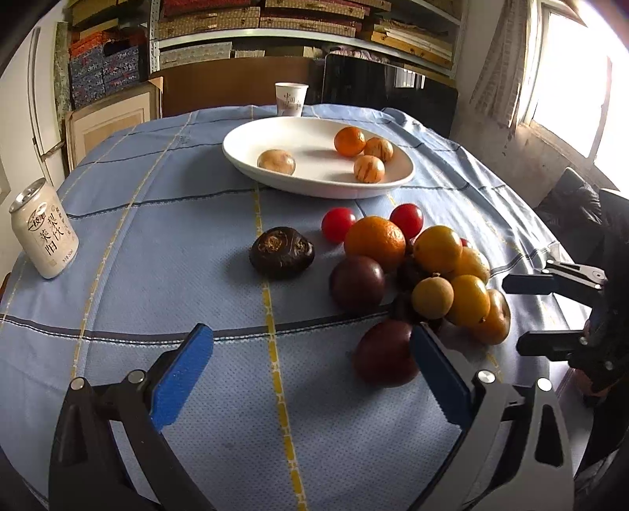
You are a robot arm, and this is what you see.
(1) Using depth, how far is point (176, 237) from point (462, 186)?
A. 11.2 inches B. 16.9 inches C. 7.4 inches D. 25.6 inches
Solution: B
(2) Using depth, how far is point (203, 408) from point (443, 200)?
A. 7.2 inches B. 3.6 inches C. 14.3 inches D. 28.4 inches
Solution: C
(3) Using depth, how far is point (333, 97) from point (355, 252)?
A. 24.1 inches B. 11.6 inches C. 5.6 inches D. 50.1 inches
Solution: D
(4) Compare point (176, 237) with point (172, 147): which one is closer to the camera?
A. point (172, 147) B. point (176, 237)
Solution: B
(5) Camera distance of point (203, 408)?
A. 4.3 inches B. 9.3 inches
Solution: A
